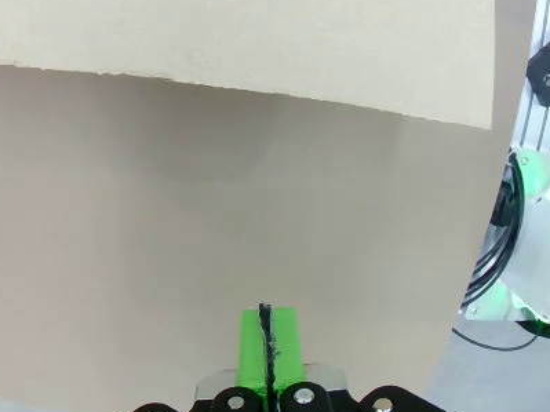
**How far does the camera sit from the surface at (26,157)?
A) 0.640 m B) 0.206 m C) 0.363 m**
C

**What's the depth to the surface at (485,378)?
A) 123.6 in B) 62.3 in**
B

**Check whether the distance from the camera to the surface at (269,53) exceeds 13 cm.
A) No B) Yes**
B

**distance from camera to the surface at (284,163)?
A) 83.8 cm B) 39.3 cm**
B

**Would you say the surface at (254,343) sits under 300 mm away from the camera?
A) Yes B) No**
A

